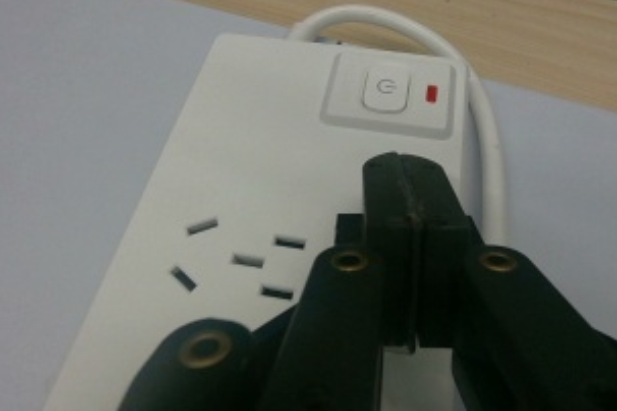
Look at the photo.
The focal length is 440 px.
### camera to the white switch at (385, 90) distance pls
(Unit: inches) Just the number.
5

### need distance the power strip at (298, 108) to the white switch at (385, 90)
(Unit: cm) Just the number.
3

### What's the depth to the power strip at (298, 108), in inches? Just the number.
5

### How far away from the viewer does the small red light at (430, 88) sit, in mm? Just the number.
134

